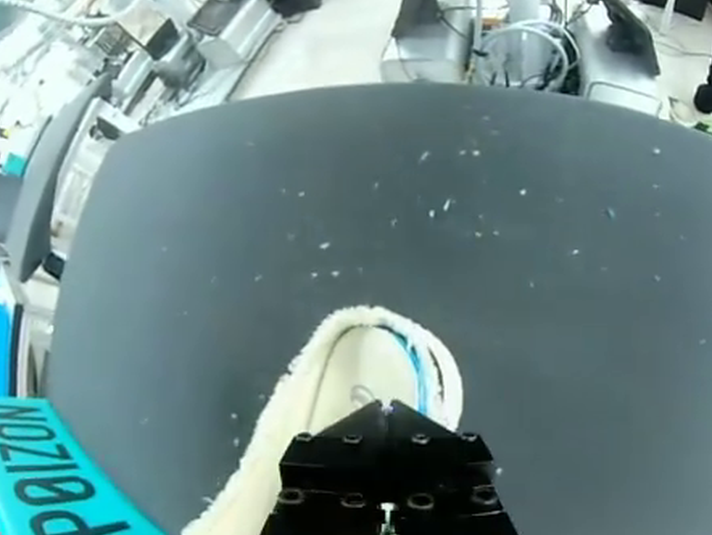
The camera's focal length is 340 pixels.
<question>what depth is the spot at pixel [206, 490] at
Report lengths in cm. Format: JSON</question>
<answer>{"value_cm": 19.5}</answer>
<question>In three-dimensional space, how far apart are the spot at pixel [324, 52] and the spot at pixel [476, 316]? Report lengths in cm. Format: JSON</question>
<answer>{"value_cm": 167.6}</answer>
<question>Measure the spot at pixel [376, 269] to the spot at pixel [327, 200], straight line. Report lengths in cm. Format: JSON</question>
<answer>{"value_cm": 5.9}</answer>
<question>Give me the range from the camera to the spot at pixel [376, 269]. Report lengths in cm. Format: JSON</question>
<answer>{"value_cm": 19.0}</answer>
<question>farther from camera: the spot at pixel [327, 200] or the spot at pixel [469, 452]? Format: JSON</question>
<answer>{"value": "spot at pixel [327, 200]"}</answer>
